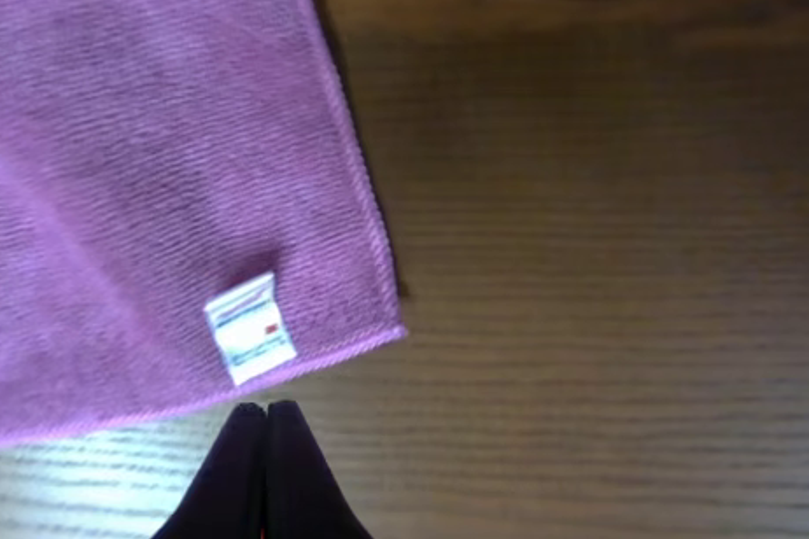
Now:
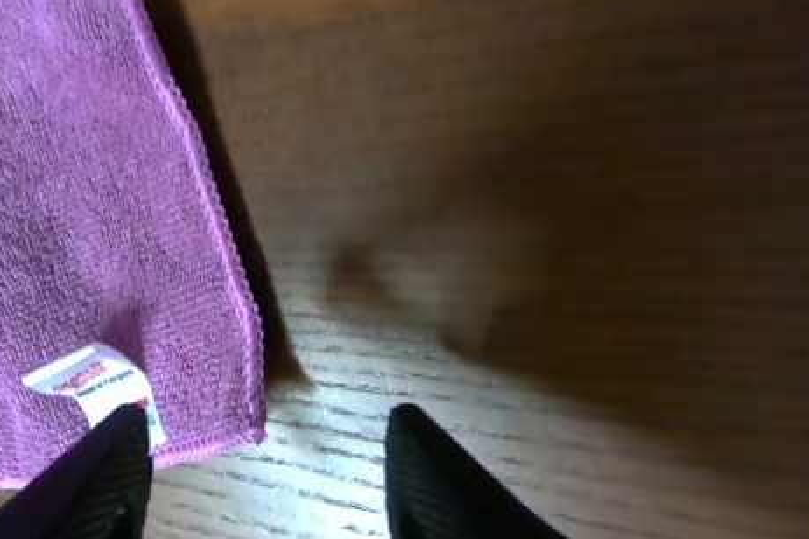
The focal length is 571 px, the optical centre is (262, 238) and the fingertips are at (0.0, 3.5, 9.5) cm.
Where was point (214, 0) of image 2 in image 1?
[354, 13]
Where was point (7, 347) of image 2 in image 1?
[165, 284]
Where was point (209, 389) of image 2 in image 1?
[339, 307]
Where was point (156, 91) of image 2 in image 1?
[321, 75]
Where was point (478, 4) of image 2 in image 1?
[539, 47]
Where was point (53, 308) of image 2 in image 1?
[199, 250]
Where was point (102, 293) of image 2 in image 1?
[237, 237]
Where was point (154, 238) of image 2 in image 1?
[296, 191]
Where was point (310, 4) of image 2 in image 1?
[430, 29]
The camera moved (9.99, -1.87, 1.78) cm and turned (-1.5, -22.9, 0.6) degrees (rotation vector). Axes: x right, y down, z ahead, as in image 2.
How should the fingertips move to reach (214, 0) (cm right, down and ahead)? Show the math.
In image 1: (354, 13)
Lens distortion: small
With the camera's turn undone = (354, 13) rotated by (1.5, 22.9, -0.6) degrees = (619, -46)
Parallax in x = 619 - 214 = 405 px
Pixels from centre = 619 - 262 = 357 px
Depth = (focal length * move right - pixels from centre * move ahead) / parallax = (571 * 9.99 - 357 * 1.78) / 405 = (5704.29 - 635.46) / 405 = 5068.83 / 405 = 12.5 cm
Right of the camera = (x - centre x) * depth / focal length = (214 - 262) * 12.5 / 571 = -1.1 cm
Down from the camera = (y - centre y) * depth / focal length = (0 - 238) * 12.5 / 571 = -5.2 cm
From the fingertips = (right, down, depth) - fingertips = (-1.1, -5.2, 12.5) - (0.0, 3.5, 9.5) = (-1.1, -8.7, 3.0) cm
Between the fingers? no
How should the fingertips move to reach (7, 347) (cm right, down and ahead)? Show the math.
In image 1: (165, 284)
Lens distortion: small
With the camera's turn undone = (165, 284) rotated by (1.5, 22.9, -0.6) degrees = (397, 269)
Parallax in x = 397 - 7 = 390 px
Pixels from centre = 397 - 262 = 135 px
Depth = (focal length * move right - pixels from centre * move ahead) / parallax = (571 * 9.99 - 135 * 1.78) / 390 = (5704.29 - 240.3) / 390 = 5463.99 / 390 = 14.0 cm
Right of the camera = (x - centre x) * depth / focal length = (7 - 262) * 14.0 / 571 = -6.3 cm
Down from the camera = (y - centre y) * depth / focal length = (347 - 238) * 14.0 / 571 = 2.7 cm
From the fingertips = (right, down, depth) - fingertips = (-6.3, 2.7, 14.0) - (0.0, 3.5, 9.5) = (-6.3, -0.8, 4.5) cm
Between the fingers? no
